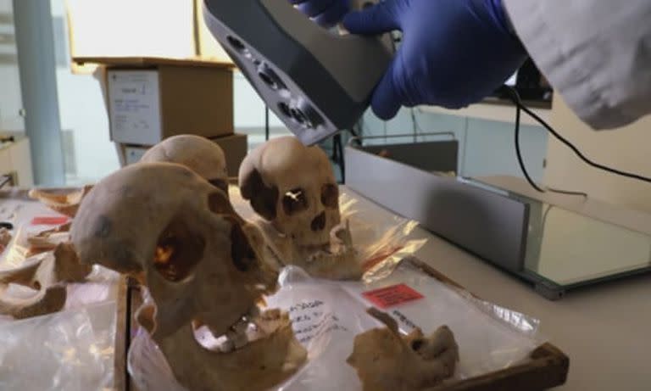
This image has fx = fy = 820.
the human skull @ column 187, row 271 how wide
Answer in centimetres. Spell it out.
twelve centimetres
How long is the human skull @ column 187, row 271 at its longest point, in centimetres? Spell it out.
twenty-one centimetres
